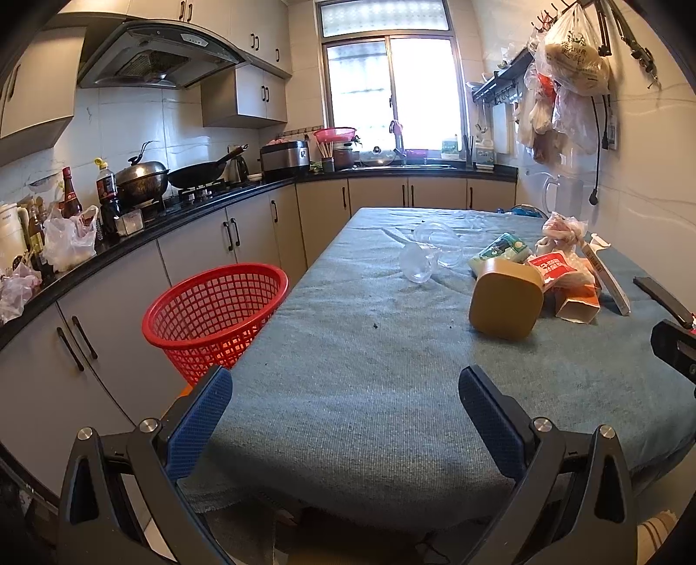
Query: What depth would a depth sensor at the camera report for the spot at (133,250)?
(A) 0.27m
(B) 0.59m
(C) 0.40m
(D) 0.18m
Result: (B) 0.59m
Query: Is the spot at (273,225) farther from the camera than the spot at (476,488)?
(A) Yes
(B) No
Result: (A) Yes
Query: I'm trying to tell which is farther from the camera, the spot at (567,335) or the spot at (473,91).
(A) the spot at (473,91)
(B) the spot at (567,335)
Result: (A) the spot at (473,91)
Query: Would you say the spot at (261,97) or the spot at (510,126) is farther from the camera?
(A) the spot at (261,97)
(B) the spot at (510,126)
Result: (A) the spot at (261,97)
